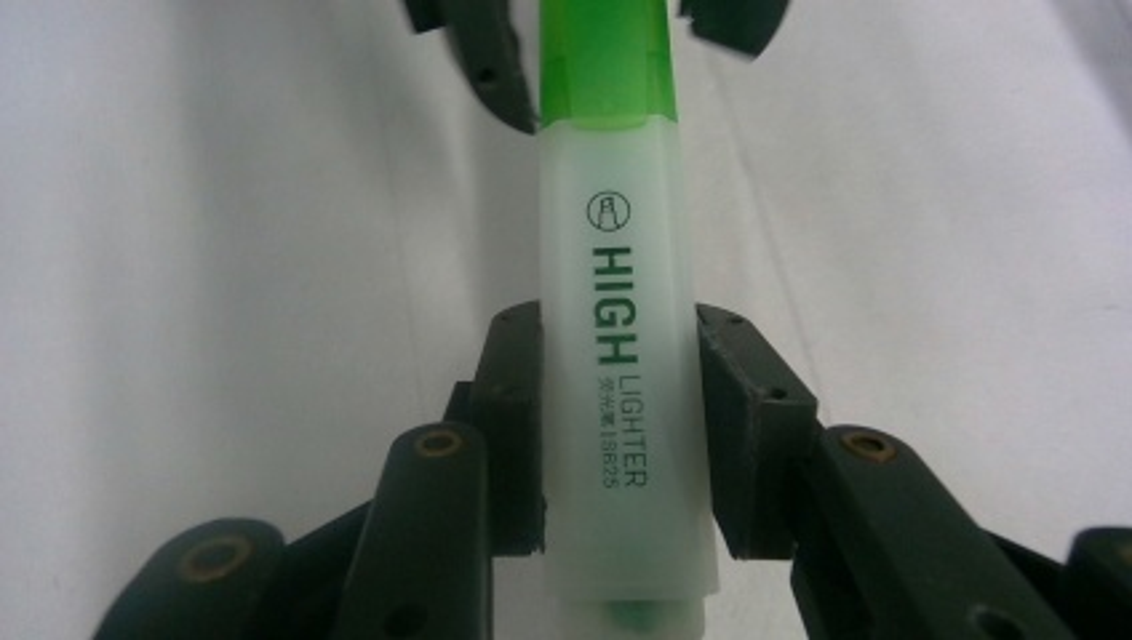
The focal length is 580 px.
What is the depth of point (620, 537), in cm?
7.1
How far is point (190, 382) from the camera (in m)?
0.13
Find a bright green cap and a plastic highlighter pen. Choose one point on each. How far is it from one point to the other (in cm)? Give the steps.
Bright green cap: at (607, 60), depth ≈ 8.6 cm
Plastic highlighter pen: at (631, 540), depth ≈ 7.1 cm
Difference in the image plane ≈ 6.6 cm
Depth difference = 8.6 - 7.1 = 1.5 cm
Total distance = √(difference in the image plane² + depth difference²) = √(6.6² + 1.5²) = 6.8 cm
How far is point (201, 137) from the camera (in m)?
0.14
